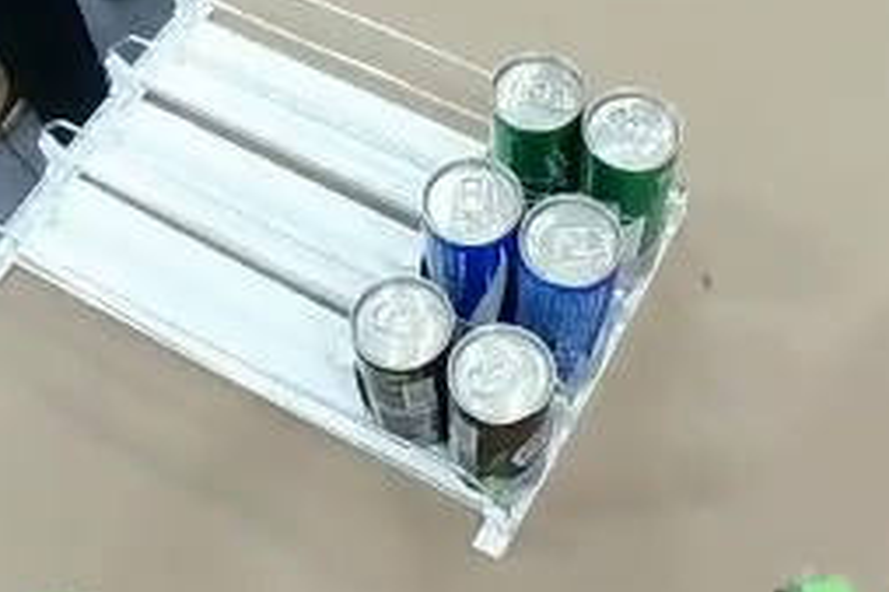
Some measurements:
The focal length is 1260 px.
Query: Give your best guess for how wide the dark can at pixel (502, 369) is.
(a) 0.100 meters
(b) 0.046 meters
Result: b
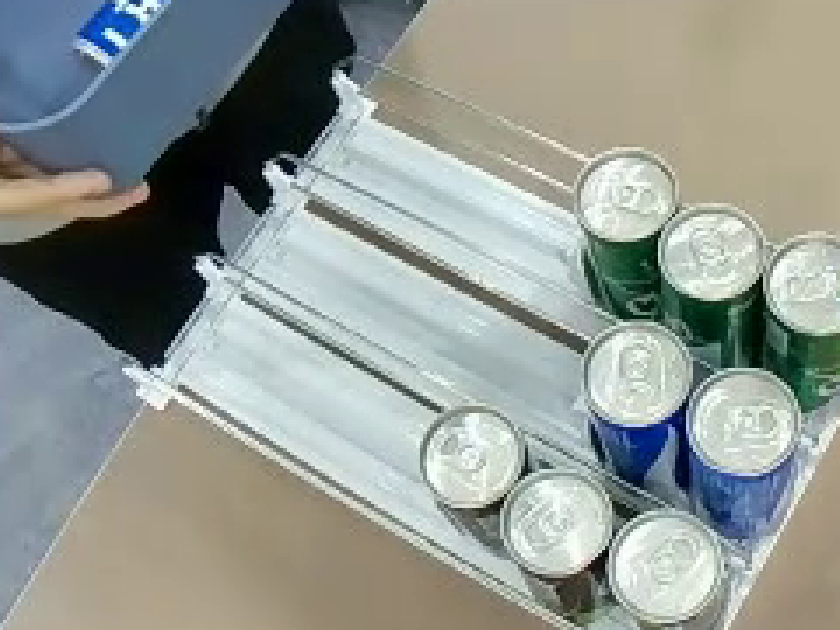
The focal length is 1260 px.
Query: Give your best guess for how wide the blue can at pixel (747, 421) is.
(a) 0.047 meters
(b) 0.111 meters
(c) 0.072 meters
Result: a
